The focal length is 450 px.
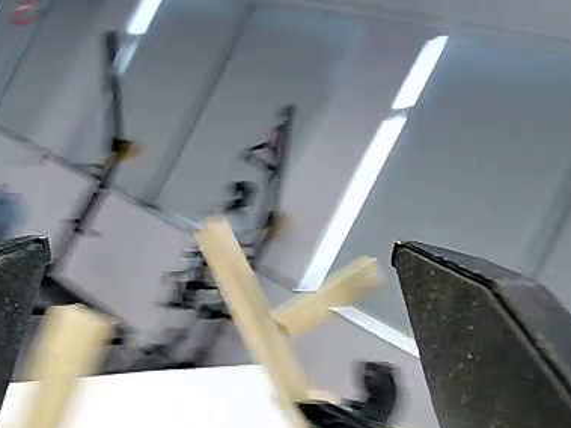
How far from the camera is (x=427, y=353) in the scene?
0.09 metres

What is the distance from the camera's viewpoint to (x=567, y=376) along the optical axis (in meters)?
0.06

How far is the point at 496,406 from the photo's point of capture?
0.07m

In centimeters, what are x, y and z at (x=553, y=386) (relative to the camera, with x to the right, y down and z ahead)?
(3.3, 2.2, 6.2)

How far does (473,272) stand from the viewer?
7.9 centimetres

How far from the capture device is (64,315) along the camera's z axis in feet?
1.06

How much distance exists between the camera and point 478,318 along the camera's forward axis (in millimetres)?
75

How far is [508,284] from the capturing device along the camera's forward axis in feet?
0.24

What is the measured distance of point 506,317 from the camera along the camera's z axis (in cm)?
6.9

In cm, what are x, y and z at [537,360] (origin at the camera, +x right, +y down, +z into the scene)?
(3.2, 1.9, 6.4)

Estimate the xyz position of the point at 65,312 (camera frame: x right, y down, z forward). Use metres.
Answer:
(-0.165, 0.074, 0.327)

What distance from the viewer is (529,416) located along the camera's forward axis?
0.212 ft
